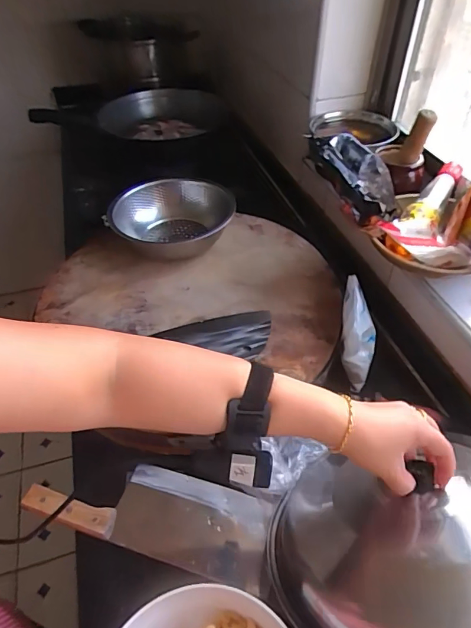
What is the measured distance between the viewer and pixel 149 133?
111.2cm

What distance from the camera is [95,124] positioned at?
988 mm

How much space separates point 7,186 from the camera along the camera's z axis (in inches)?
68.96

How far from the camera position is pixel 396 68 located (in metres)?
0.880

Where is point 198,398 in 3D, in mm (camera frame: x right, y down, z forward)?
(-30, 66, 347)

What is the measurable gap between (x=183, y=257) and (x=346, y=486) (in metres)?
0.456

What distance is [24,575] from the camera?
1.237 m

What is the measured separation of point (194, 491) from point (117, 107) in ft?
3.126

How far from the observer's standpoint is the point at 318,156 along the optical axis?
0.589 m

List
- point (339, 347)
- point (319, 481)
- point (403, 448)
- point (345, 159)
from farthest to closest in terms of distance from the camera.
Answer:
point (339, 347)
point (345, 159)
point (319, 481)
point (403, 448)

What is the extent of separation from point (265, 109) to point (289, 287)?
27.78 inches

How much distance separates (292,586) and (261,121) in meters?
1.161

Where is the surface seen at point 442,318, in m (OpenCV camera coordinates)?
(0.312, 0.006, 0.664)

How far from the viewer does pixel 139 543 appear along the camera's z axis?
0.523 meters

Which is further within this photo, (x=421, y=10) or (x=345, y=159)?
(x=421, y=10)

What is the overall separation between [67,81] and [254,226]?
1.009 meters

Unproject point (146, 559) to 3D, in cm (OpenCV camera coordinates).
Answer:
(-10.4, 28.7, 51.6)

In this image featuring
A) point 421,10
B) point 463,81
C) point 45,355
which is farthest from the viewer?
point 463,81

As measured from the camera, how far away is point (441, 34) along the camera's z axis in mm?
831

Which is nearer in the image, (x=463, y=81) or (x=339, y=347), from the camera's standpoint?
(x=339, y=347)

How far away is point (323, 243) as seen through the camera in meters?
1.021

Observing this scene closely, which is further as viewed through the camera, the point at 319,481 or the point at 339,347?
the point at 339,347

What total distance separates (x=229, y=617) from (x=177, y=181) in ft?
2.318
